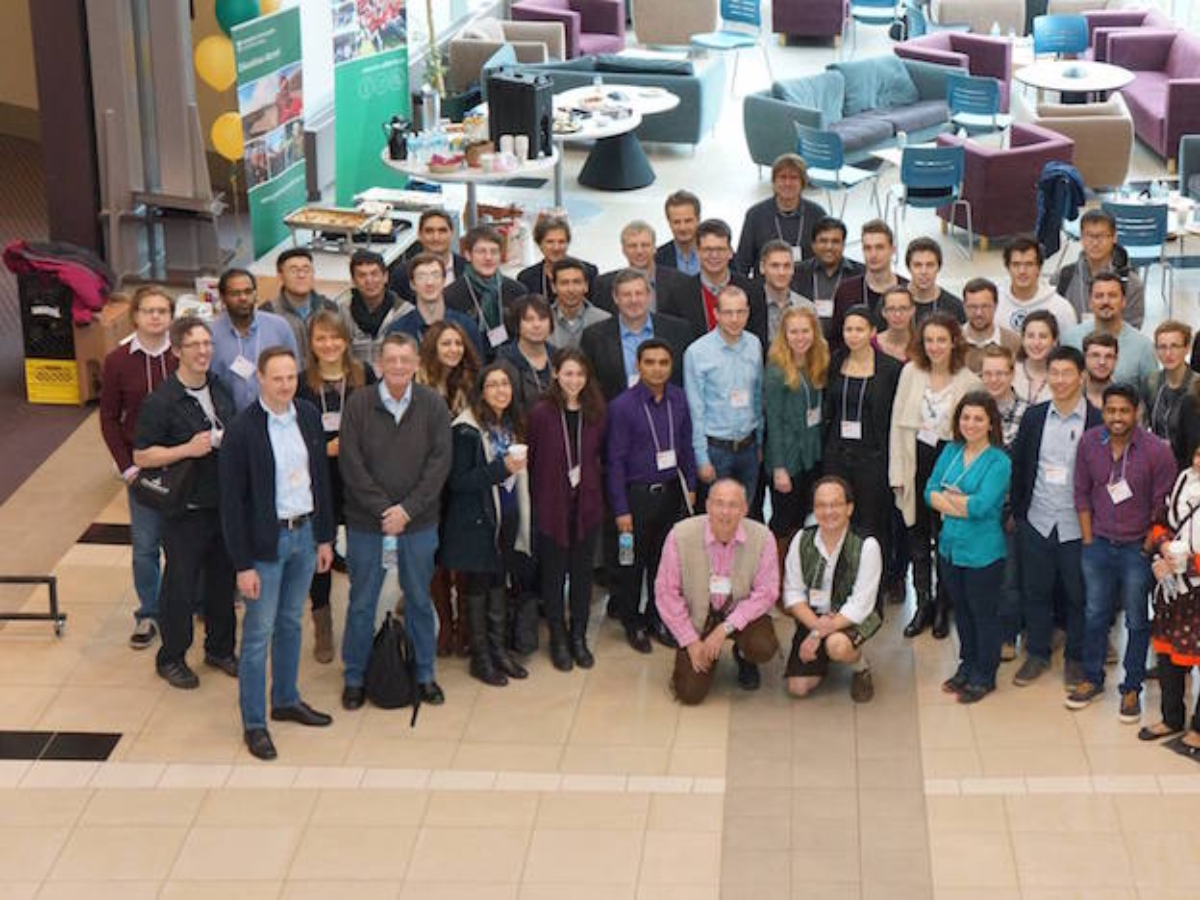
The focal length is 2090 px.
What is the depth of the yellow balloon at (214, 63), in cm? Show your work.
Endpoints: (216, 34), (216, 92)
Actual size ≈ 36.2 cm
Size in pixels = 92 - 34 = 58 px
Distance from the camera = focal length · actual size / size in pixels = 2090 · 36.2 / 58 = 1304.4 cm
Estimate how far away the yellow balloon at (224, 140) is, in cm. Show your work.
Endpoints: (229, 112), (229, 161)
Actual size ≈ 31.6 cm
Size in pixels = 161 - 112 = 49 px
Distance from the camera = focal length · actual size / size in pixels = 2090 · 31.6 / 49 = 1347.8 cm
